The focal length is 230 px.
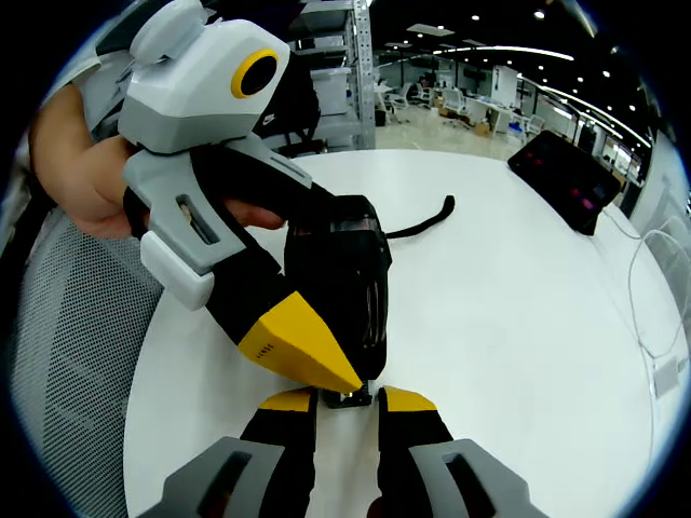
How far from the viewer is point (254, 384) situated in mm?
129

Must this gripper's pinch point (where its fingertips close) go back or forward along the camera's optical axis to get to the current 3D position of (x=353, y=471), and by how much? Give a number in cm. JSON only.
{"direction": "back", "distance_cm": 3.3}

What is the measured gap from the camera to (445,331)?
5.78 inches

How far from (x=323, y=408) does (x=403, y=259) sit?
0.441 ft

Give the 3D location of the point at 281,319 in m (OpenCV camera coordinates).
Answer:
(-0.022, 0.015, 0.071)

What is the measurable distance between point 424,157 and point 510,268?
0.275 meters

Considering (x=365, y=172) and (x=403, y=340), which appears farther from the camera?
(x=365, y=172)

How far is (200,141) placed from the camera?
3.09 inches

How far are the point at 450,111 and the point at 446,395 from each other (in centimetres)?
458.3

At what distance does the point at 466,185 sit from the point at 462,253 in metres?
0.158

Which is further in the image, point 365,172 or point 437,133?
point 437,133

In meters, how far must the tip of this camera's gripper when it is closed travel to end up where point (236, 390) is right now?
0.081

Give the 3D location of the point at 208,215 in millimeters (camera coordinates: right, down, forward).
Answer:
(-53, -22, 73)

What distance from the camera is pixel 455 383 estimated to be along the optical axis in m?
0.122

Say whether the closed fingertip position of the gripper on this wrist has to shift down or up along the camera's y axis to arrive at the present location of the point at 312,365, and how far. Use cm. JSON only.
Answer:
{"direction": "up", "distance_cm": 2.9}

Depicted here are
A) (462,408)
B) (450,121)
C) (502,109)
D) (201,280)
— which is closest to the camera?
(201,280)

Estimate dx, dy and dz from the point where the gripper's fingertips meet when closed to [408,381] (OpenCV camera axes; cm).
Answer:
(3.3, 0.4, 0.2)

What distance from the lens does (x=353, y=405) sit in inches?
4.60

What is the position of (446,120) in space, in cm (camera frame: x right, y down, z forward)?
(171.6, -272.5, 309.2)

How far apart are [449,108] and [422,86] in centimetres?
128.9

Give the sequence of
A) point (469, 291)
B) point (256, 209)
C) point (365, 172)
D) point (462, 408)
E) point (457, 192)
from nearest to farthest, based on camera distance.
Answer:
point (462, 408) → point (256, 209) → point (469, 291) → point (457, 192) → point (365, 172)

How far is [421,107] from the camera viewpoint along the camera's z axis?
3.694 m

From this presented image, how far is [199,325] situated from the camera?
16.1cm

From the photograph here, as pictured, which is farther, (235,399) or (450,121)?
(450,121)

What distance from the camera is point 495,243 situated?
0.202 metres

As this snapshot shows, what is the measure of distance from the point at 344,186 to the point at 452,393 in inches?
10.52

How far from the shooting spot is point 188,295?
6.2 centimetres
